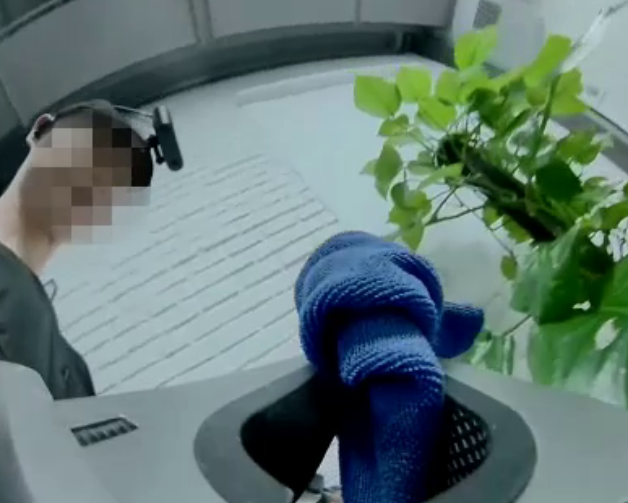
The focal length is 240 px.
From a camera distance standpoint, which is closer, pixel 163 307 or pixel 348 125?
pixel 163 307

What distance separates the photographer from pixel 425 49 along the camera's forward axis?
213.2cm

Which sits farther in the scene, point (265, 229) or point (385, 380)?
point (265, 229)

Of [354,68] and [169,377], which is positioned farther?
[354,68]

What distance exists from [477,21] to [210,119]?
2744 millimetres

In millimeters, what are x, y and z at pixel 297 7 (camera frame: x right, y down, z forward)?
(-223, -1769, 1344)

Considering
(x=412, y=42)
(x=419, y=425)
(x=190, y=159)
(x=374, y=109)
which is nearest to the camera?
(x=419, y=425)

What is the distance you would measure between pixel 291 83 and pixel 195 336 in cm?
157.3

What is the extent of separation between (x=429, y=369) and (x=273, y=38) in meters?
2.393

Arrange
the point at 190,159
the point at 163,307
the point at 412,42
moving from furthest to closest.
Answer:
the point at 412,42, the point at 190,159, the point at 163,307

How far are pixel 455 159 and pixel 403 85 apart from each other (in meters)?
0.237

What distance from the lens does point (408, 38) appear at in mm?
2055

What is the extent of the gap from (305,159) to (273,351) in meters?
0.793

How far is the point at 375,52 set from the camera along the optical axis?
6.961ft

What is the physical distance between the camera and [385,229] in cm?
82.2

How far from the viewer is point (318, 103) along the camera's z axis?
1.388m

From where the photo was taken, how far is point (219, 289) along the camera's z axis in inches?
29.67

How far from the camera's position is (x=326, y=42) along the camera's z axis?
1.860 metres

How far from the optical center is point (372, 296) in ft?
0.252

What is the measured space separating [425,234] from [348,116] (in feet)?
2.931

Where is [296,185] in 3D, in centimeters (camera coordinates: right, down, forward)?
(-7.6, -26.1, 97.5)

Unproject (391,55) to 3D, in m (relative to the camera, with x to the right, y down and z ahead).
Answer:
(0.744, -2.103, 2.070)

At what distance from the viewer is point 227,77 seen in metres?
1.783
